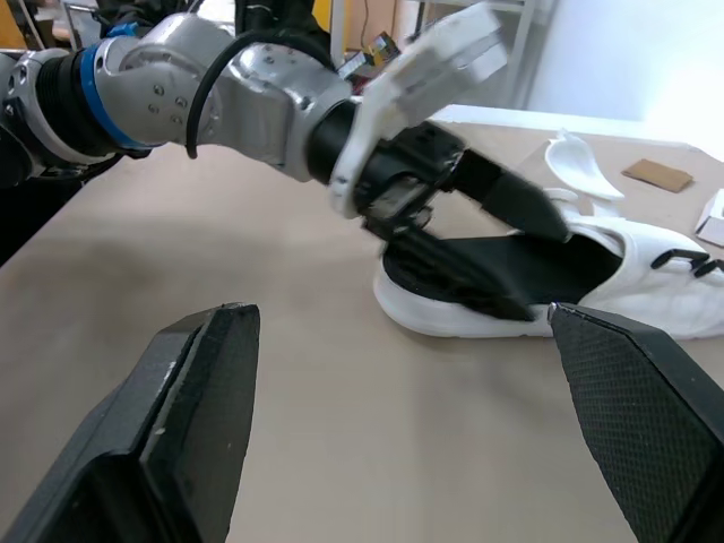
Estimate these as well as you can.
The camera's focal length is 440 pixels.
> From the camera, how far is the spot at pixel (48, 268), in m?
From the lens, the spot at pixel (48, 268) is about 0.284 m away.
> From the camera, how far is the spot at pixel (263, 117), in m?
From the lens, the spot at pixel (263, 117) is about 0.230 m away.
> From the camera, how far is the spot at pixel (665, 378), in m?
From the lens, the spot at pixel (665, 378) is about 0.066 m away.
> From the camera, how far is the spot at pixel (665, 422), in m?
From the lens, the spot at pixel (665, 422) is about 0.065 m away.
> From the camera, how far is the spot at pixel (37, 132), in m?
From the lens, the spot at pixel (37, 132) is about 0.262 m away.
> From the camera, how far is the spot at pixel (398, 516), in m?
From the lens, the spot at pixel (398, 516) is about 0.180 m away.
